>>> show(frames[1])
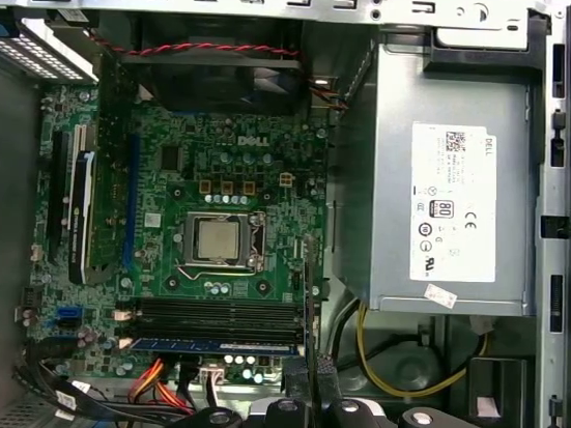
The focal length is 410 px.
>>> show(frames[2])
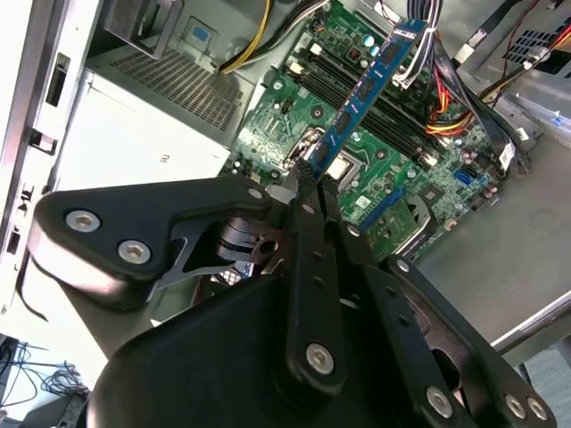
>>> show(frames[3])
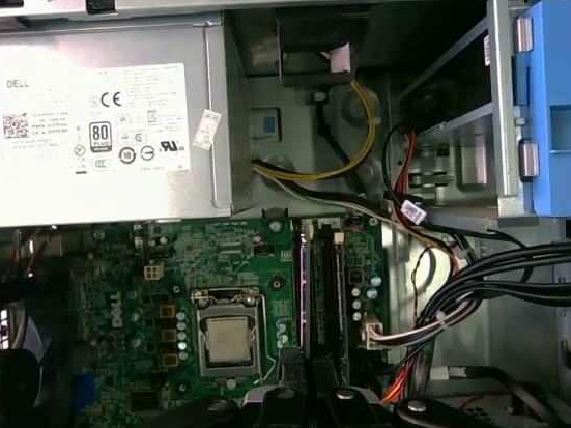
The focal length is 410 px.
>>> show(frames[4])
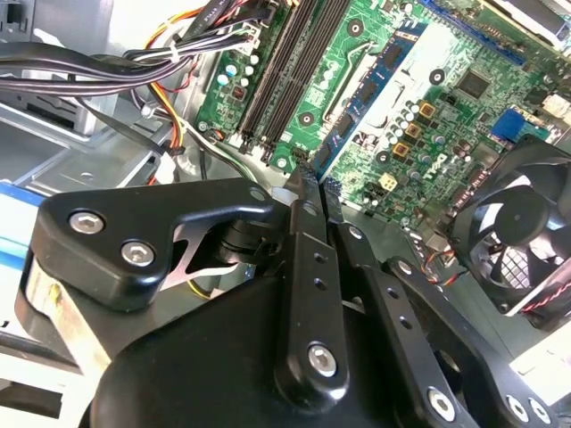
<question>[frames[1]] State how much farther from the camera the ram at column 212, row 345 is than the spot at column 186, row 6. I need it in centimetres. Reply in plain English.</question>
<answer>Approximately 13.5cm.</answer>
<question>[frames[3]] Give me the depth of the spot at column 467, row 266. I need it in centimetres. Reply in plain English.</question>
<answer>24.7cm or so.</answer>
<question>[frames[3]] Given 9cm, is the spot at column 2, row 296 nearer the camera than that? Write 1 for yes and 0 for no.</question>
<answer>0</answer>
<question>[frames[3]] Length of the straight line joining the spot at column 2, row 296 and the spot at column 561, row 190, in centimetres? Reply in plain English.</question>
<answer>roughly 25.8cm</answer>
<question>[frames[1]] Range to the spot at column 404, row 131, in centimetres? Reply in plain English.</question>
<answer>Roughly 20.6cm.</answer>
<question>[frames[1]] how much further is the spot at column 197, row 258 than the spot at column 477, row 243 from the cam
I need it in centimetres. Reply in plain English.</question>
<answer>The spot at column 197, row 258 sits 13.3cm further back.</answer>
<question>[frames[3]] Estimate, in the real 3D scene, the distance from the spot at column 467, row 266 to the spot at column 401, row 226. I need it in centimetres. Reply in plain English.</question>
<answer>approx 5.3cm</answer>
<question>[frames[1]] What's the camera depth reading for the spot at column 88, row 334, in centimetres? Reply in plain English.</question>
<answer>That's 32.8cm.</answer>
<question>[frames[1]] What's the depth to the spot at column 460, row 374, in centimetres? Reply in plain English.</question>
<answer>28.4cm or so.</answer>
